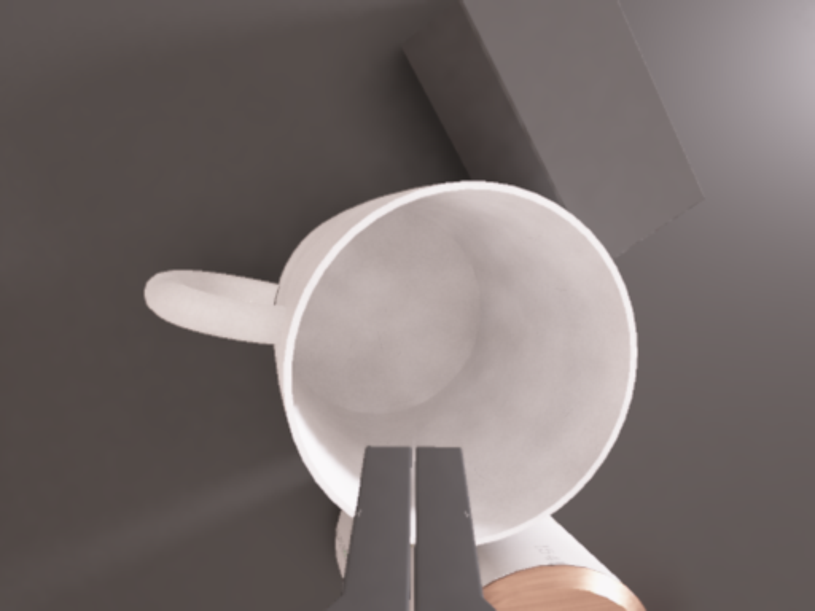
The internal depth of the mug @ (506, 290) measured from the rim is 3.7 inches.
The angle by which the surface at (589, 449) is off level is 89°.
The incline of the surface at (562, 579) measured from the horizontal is 44°.
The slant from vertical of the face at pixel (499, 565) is 0°.
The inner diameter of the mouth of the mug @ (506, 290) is 3.5 inches.
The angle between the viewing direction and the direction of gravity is 17°.
